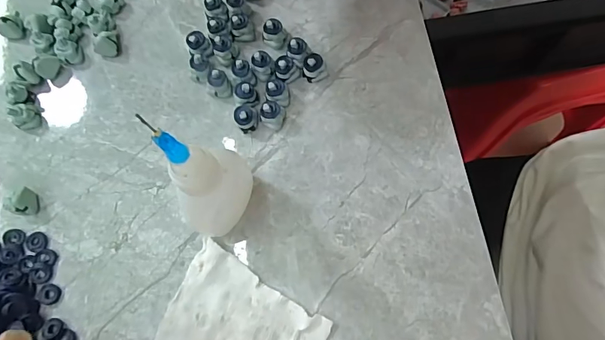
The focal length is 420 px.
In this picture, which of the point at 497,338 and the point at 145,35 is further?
the point at 145,35

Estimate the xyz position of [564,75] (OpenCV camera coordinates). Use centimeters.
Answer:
(30.1, -10.8, 48.6)

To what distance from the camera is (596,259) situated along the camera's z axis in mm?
303

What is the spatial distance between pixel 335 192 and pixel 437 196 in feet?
0.155

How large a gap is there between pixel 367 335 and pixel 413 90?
0.117 m

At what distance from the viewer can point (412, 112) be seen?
0.682 feet

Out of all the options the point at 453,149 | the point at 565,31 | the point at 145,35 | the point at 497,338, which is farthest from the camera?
the point at 565,31

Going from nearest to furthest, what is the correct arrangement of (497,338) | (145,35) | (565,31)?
1. (497,338)
2. (145,35)
3. (565,31)

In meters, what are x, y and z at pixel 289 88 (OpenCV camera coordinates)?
(-0.007, -0.041, 0.214)

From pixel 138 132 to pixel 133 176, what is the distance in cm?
2.3

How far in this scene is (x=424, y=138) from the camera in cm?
20.4

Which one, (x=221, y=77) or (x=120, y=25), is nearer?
(x=221, y=77)

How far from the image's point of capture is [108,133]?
21.1 cm

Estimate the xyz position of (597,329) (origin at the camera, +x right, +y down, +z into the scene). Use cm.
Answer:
(19.7, 10.7, 28.2)

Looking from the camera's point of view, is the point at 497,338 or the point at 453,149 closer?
the point at 497,338

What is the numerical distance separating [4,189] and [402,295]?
193 millimetres

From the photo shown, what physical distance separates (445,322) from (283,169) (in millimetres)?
98

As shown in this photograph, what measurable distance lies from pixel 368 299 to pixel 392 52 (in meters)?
0.122

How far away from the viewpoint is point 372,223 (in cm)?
19.3

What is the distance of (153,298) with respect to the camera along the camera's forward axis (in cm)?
18.8

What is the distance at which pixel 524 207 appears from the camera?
0.349m

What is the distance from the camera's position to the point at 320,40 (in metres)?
0.221

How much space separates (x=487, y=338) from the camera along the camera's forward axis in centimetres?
17.8
